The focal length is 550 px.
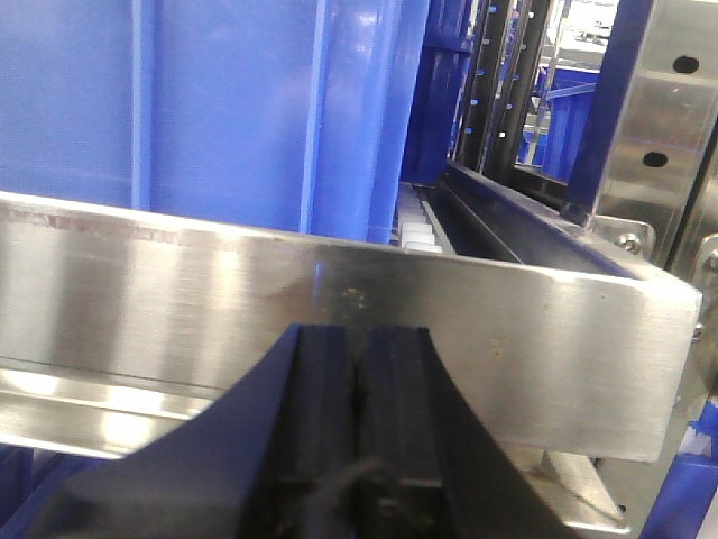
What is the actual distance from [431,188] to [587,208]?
0.379 meters

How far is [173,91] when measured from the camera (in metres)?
0.193

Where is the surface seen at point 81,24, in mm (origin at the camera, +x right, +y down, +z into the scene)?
(-96, -80, 202)

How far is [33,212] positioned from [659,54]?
28.7 cm

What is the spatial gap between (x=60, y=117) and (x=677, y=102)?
28.5 centimetres

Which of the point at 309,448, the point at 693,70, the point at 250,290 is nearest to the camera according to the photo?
the point at 309,448

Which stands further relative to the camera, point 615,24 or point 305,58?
point 615,24

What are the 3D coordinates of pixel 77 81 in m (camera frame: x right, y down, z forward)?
(-0.099, -0.060, 0.206)

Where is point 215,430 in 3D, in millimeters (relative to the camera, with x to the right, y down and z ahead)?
(-17, 24, 73)

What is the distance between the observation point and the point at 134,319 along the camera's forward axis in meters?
0.195

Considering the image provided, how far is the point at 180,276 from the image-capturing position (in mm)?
190

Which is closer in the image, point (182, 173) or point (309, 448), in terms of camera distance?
point (309, 448)

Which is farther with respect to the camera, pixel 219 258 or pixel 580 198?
pixel 580 198

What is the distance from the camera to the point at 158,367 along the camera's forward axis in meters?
0.199

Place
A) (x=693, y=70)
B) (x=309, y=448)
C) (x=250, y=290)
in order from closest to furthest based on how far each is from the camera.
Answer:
(x=309, y=448) → (x=250, y=290) → (x=693, y=70)

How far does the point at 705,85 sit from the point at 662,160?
0.040m

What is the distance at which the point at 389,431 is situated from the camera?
7.8 centimetres

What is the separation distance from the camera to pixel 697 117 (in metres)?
0.286

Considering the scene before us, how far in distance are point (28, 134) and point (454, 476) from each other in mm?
223

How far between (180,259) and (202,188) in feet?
0.127

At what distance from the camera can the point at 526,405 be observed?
0.197 metres

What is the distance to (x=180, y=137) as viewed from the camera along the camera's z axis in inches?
8.06

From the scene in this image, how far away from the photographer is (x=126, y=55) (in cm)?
18.5
